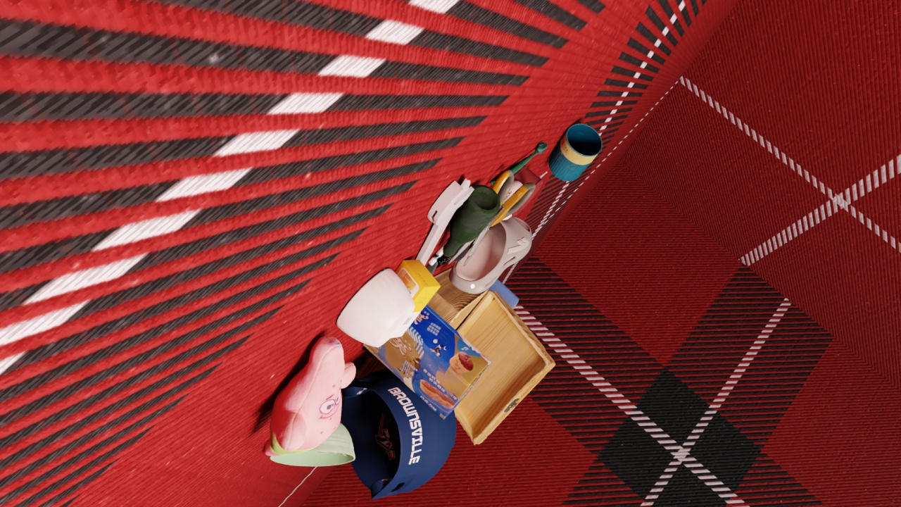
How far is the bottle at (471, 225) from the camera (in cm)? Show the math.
Edges: (493, 190), (443, 256)
Actual span across the line of sight ≈ 13.4 cm
Span in pixels = √((493 − 443)² + (256 − 190)²) = 83 px
Focal length ≈ 650 px
Depth = focal length × actual span / span in pixels = 650 × 13.4 / 83 = 104.9 cm
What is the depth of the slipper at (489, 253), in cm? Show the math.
Edges: (456, 287), (527, 224)
Actual span across the line of sight ≈ 19.9 cm
Span in pixels = √((527 − 456)² + (287 − 224)²) = 95 px
Depth = focal length × actual span / span in pixels = 650 × 19.9 / 95 = 136.2 cm
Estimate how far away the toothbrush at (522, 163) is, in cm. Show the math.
Edges: (493, 187), (545, 142)
Actual span across the line of sight ≈ 12.3 cm
Span in pixels = √((545 − 493)² + (187 − 142)²) = 69 px
Depth = focal length × actual span / span in pixels = 650 × 12.3 / 69 = 115.9 cm
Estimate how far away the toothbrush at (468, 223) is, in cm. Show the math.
Edges: (492, 189), (430, 271)
Actual span across the line of sight ≈ 18.5 cm
Span in pixels = √((492 − 430)² + (271 − 189)²) = 103 px
Depth = focal length × actual span / span in pixels = 650 × 18.5 / 103 = 116.7 cm
